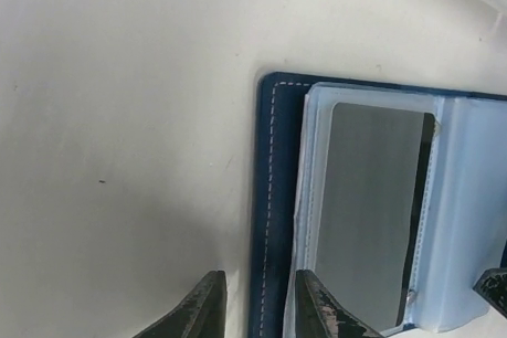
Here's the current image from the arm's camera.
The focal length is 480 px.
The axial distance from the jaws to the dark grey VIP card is 2.0 inches.
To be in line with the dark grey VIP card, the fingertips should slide 1.7 inches right.
